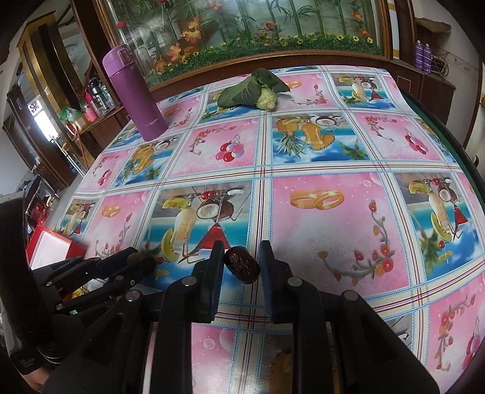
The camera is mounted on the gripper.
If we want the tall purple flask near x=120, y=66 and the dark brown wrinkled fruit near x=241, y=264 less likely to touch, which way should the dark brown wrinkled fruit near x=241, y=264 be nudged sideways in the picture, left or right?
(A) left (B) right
B
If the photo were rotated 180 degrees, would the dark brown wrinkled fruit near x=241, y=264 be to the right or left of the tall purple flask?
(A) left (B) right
A
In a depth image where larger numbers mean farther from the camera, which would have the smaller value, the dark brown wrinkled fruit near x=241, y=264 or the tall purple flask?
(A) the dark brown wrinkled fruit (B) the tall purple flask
A
